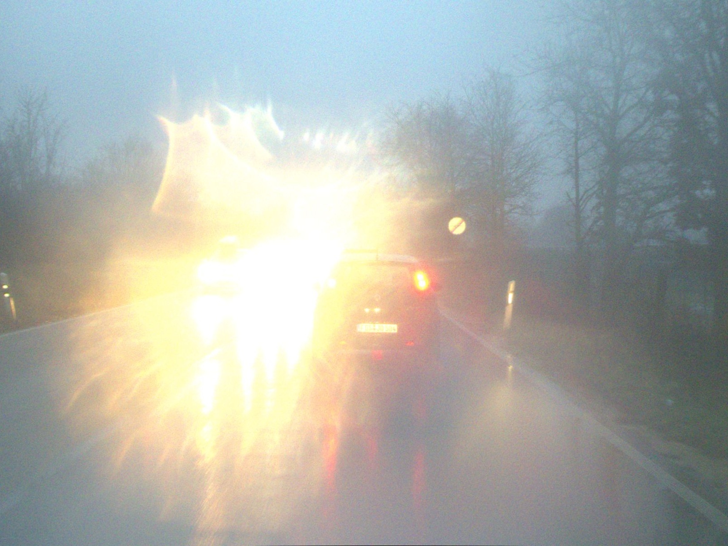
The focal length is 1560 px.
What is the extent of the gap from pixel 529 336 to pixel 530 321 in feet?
0.88

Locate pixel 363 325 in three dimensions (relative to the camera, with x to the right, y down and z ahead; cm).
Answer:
(-1, 63, 1921)

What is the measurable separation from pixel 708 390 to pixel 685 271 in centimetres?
1417

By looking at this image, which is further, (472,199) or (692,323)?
(472,199)

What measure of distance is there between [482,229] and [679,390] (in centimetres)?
3527

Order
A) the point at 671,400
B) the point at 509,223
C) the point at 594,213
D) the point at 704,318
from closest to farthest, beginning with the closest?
the point at 671,400
the point at 704,318
the point at 594,213
the point at 509,223

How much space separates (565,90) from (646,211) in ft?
15.2

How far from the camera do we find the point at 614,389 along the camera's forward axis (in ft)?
56.6

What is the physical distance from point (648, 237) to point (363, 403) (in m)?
20.1

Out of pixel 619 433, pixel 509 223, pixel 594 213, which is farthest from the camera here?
pixel 509 223

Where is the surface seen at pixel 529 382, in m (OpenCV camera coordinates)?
(3.09, 2.04, 29.08)

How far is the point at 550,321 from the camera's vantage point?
95.6ft

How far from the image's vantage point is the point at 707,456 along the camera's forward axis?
38.8 feet

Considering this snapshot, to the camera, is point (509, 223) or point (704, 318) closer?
point (704, 318)

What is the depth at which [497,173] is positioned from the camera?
171 ft

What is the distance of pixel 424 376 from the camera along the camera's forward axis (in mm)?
19219

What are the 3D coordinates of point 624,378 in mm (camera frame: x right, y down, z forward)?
(3068, 1236, 18292)

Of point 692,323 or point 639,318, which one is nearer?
point 692,323

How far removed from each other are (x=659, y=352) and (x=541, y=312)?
8023 mm

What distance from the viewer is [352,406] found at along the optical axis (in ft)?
62.8

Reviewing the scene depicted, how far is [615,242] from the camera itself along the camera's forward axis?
39.8 meters

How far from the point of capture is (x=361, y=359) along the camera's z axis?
19231 millimetres

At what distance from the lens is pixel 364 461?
19257mm
